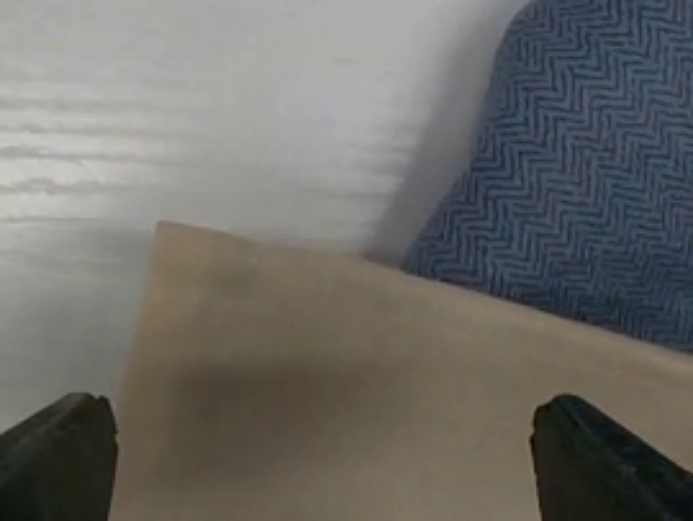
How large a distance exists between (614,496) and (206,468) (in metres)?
0.11

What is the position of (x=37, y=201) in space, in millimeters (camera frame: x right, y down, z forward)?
(-62, -12, 202)

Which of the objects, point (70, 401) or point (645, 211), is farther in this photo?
point (645, 211)

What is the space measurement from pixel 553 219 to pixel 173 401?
0.08 m

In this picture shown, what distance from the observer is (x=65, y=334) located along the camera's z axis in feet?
0.67

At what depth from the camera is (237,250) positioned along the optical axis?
0.597 ft

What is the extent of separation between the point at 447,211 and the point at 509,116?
0.071 ft

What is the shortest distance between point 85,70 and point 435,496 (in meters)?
0.11

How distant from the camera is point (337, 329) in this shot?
0.18 m

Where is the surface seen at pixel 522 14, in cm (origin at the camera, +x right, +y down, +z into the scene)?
(3.5, -4.9, 20.4)

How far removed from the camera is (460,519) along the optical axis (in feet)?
0.65

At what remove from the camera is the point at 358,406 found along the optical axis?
7.53 inches

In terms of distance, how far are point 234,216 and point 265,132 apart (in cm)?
1.9

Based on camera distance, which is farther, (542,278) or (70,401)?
(542,278)

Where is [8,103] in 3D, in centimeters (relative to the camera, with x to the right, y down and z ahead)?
(-6.6, -3.0, 19.9)

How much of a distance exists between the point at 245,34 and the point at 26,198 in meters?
0.06

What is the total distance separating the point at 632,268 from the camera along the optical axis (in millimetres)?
202

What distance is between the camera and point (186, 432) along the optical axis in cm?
19.2

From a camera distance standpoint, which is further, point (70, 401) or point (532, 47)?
point (532, 47)

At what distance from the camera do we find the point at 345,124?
212mm

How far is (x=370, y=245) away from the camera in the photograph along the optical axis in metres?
0.21
